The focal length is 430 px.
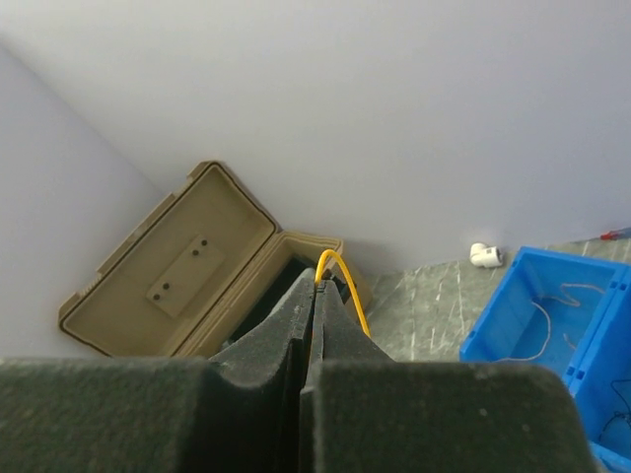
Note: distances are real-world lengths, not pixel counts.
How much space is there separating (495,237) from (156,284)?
69.0 cm

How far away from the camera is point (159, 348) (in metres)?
0.93

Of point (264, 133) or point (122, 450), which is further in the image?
point (264, 133)

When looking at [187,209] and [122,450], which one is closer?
[122,450]

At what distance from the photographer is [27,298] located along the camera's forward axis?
0.79m

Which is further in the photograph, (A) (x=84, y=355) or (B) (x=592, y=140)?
(A) (x=84, y=355)

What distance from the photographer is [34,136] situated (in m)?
0.85

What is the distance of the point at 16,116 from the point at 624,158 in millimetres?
1061

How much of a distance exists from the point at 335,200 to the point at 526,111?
15.93 inches

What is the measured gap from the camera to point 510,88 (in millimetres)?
604

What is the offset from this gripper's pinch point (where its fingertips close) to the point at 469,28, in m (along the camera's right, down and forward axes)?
(0.208, -0.300, 0.416)

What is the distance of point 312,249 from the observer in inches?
37.49

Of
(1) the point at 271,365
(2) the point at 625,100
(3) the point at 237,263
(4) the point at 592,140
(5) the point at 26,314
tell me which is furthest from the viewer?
(3) the point at 237,263

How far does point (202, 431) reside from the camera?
0.119ft

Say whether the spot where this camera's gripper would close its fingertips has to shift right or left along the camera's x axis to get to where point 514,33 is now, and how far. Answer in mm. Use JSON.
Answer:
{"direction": "right", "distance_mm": 263}

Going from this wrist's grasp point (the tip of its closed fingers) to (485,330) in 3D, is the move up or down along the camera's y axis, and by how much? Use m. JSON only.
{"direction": "down", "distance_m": 0.121}

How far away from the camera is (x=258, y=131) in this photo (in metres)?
0.83

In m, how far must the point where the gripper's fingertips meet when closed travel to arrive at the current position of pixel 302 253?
0.86

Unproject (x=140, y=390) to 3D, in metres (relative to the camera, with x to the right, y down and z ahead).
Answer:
(-0.013, 0.012, 0.032)

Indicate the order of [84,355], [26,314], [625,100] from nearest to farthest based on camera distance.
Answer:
[625,100] → [26,314] → [84,355]

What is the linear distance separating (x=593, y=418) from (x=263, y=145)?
697 mm

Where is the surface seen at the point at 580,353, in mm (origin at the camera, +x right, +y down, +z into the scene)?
(325, 143, 509)

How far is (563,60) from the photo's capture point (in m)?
0.55

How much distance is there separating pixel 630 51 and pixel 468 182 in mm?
296

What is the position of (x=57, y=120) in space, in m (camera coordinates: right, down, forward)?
(-0.525, -0.236, 0.886)

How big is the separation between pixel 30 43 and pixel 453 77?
2.726 ft

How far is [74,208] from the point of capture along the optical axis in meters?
0.88
